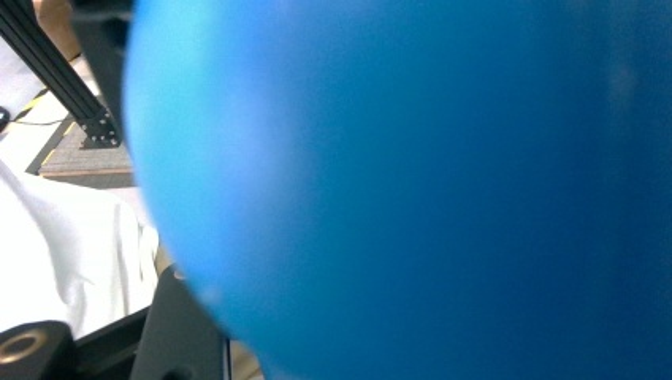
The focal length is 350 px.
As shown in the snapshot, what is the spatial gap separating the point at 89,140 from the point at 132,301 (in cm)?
147.4

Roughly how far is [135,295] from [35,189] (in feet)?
0.520

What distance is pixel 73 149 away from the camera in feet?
4.751

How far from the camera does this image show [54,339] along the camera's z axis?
0.062 meters

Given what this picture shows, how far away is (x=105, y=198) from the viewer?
38.7 cm

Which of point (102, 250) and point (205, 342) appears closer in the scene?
point (205, 342)

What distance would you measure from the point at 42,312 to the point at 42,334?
0.270 meters

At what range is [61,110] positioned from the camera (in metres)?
1.660

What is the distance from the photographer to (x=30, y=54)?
4.048 ft

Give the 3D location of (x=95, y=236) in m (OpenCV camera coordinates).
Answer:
(-0.243, 0.048, 0.347)

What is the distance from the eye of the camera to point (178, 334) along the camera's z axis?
0.066 metres

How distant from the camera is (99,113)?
4.666 ft

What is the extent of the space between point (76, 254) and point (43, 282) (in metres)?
0.049

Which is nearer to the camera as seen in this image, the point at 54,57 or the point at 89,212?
the point at 89,212

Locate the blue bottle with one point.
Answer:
(428, 182)

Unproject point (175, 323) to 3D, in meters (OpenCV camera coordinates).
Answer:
(-0.032, 0.027, 0.068)

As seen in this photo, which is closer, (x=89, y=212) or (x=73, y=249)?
(x=73, y=249)

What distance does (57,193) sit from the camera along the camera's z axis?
364mm
